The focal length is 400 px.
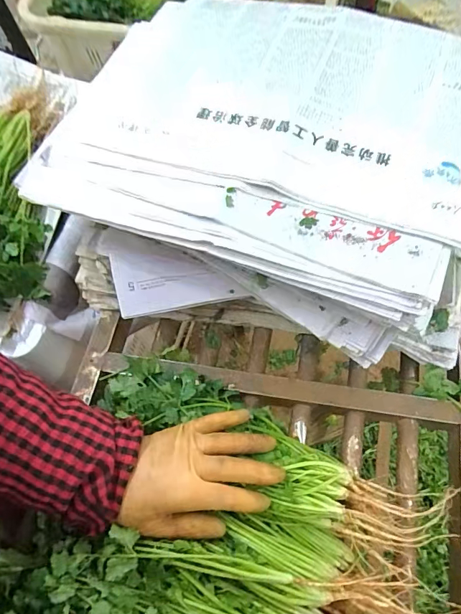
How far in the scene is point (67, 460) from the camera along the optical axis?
332mm

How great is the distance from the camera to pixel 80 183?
418 mm

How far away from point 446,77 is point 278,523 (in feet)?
1.604

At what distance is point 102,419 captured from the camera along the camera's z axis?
36.9cm

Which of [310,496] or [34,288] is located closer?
[310,496]

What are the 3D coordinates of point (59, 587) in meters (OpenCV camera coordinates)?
(-0.135, 0.223, 0.310)

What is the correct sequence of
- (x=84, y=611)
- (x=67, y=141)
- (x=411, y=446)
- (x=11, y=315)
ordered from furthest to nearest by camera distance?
(x=11, y=315)
(x=67, y=141)
(x=411, y=446)
(x=84, y=611)

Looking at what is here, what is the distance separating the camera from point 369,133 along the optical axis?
0.404 meters

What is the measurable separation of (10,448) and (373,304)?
0.314 metres

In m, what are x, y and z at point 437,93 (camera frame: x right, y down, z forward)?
(0.217, -0.220, 0.430)

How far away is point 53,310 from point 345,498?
41.1 centimetres

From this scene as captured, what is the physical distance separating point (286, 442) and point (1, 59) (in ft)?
2.119

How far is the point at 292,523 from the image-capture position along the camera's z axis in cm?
35.2

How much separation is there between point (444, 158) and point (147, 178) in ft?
0.932

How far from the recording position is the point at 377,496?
36.1 centimetres

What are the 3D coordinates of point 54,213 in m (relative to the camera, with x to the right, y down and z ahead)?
(-0.218, -0.113, 0.558)

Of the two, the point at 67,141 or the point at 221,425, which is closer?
the point at 221,425

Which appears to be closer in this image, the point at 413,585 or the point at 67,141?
the point at 413,585

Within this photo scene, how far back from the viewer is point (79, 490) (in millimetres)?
329

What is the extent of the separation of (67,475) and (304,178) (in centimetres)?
33.0

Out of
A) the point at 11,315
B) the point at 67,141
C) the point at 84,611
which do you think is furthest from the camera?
the point at 11,315

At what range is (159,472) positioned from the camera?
1.095ft

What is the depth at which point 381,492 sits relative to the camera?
36.6cm
